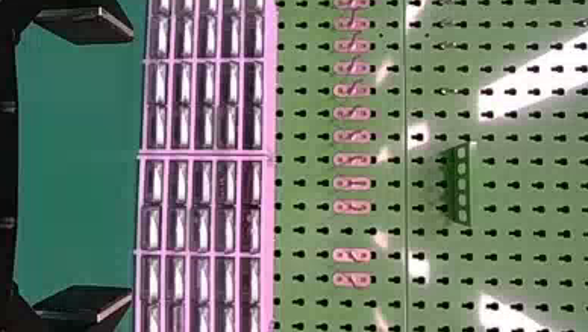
From the camera's point of view, is the spot at x=78, y=49 or the spot at x=540, y=100 farther away?
the spot at x=540, y=100
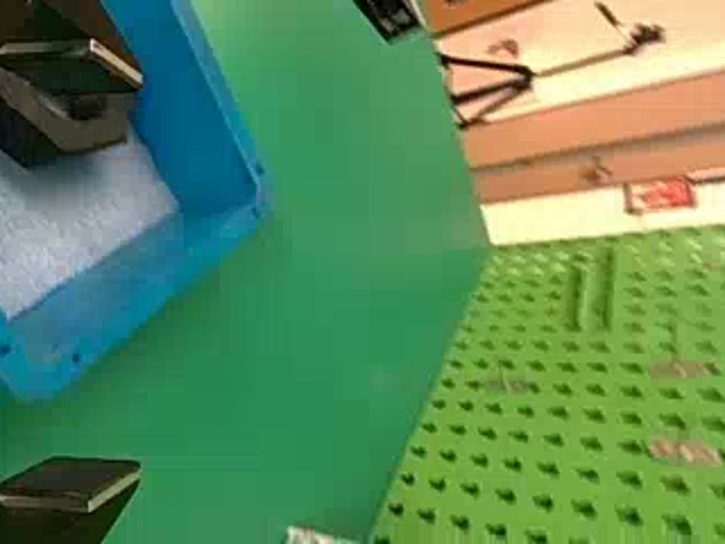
From the camera's point of view, is the spot at x=456, y=103 or the spot at x=551, y=293 farther away?
the spot at x=456, y=103
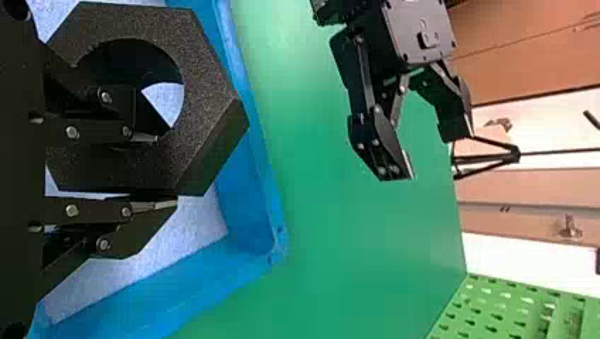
From the camera's point of view, is the spot at x=270, y=225 or the spot at x=453, y=204 farther away?
the spot at x=453, y=204
